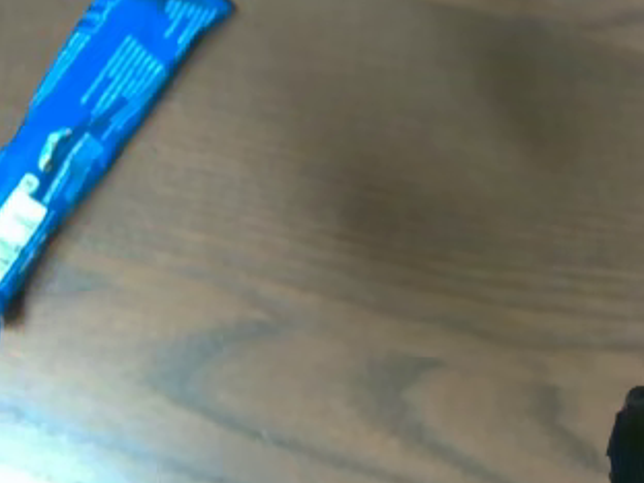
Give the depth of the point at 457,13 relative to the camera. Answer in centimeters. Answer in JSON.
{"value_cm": 34.6}
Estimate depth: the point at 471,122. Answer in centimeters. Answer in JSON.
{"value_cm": 33.7}
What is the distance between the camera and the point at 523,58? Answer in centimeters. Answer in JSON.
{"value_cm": 34.7}
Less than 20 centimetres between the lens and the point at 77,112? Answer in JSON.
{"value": false}
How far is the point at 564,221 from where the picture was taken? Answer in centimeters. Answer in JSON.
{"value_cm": 33.6}
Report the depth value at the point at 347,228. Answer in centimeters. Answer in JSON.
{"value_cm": 31.9}
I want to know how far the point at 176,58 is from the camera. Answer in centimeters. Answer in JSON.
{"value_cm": 29.3}
